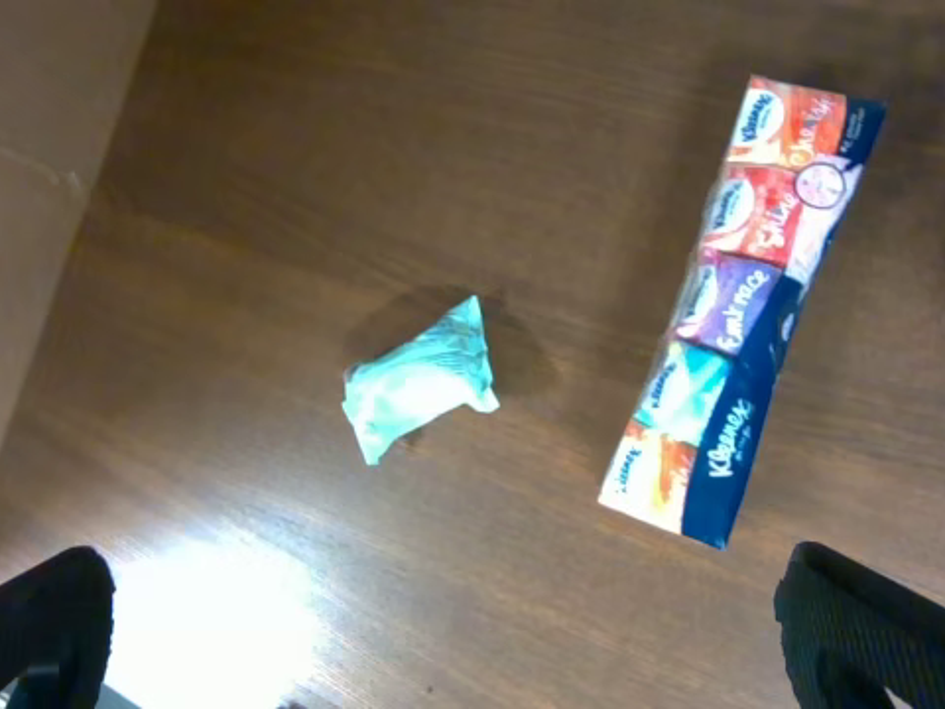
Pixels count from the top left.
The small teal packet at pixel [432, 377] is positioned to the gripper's left.
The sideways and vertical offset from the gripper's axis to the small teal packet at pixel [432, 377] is 1.0 in to the left and 5.0 in down.
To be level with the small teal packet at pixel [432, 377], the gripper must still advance 12.0 in.
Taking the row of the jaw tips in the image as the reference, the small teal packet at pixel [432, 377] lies above it.
